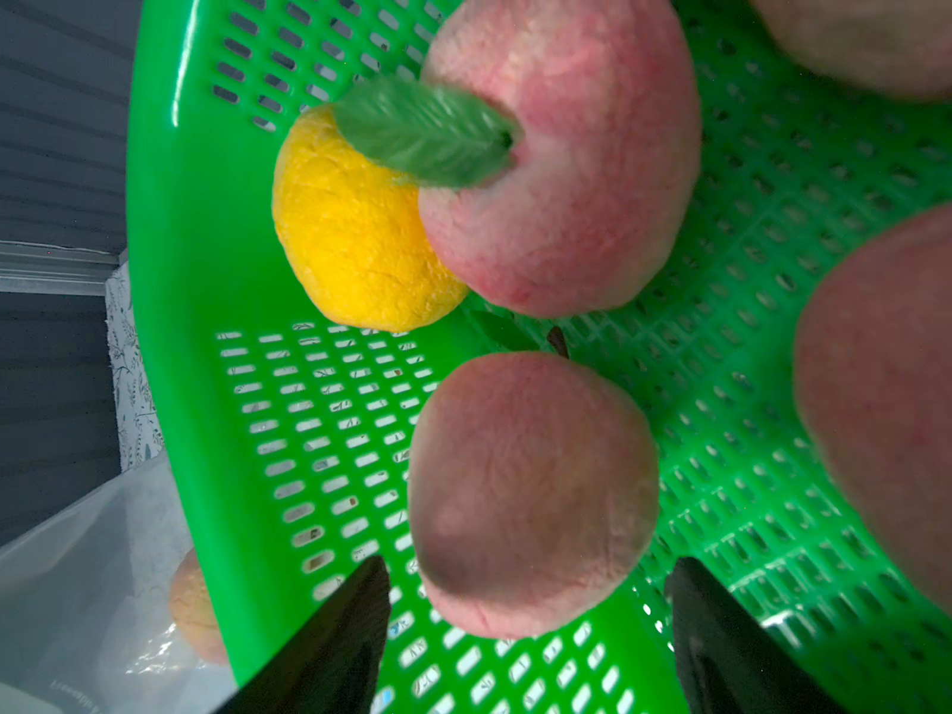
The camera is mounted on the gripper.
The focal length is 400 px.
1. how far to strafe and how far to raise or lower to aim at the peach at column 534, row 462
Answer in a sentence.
To aim the arm at the peach at column 534, row 462, jog it 0.0 inches left and 1.2 inches up.
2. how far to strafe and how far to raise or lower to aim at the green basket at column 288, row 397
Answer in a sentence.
To aim the arm at the green basket, jog it 3.2 inches left and 0.6 inches up.
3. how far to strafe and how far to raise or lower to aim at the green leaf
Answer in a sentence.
To aim the arm at the green leaf, jog it 0.9 inches left and 3.5 inches up.
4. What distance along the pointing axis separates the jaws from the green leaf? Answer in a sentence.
Depth-wise, along the approach, the green leaf lies in front of the fingers by 1.2 inches.
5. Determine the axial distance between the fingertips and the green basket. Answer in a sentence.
Along where the gripper points, the separation between its tips and the green basket is 1.9 inches.
